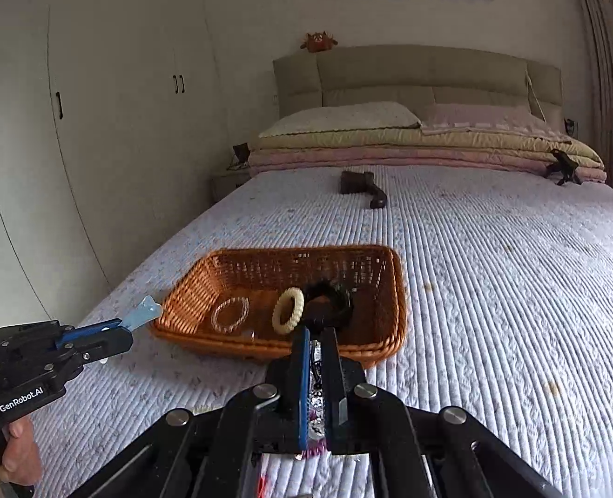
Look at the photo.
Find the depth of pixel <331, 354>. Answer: 9.6 centimetres
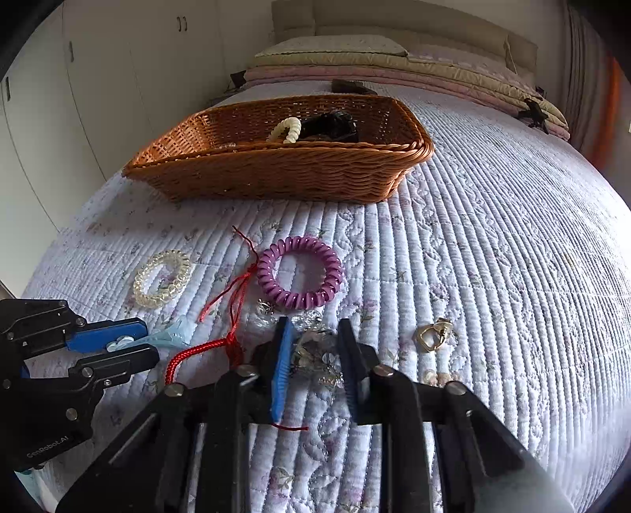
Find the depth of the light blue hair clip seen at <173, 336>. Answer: 12.7 centimetres
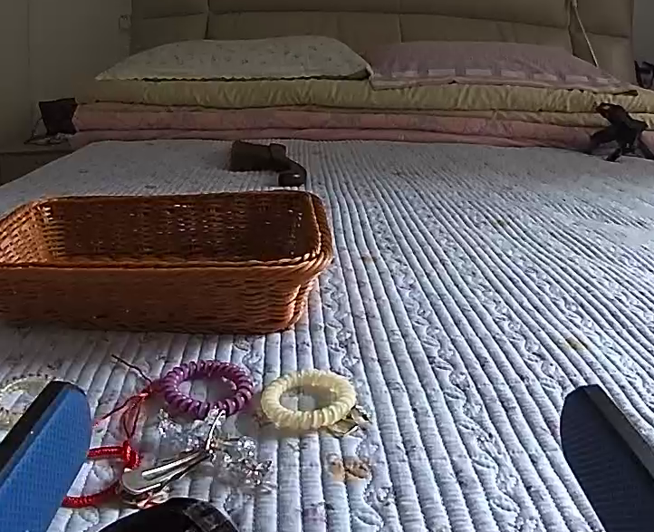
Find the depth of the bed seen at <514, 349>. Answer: 37.3 centimetres
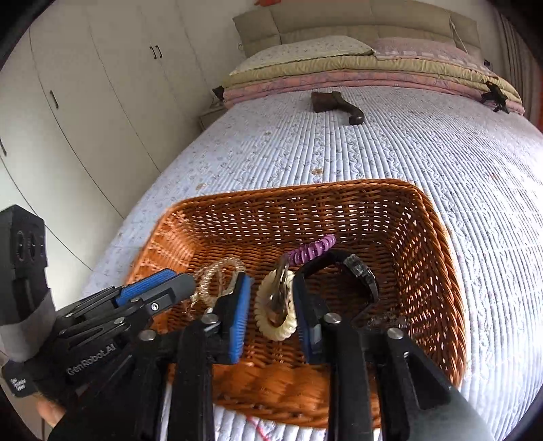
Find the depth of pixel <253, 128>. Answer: 53.5 centimetres
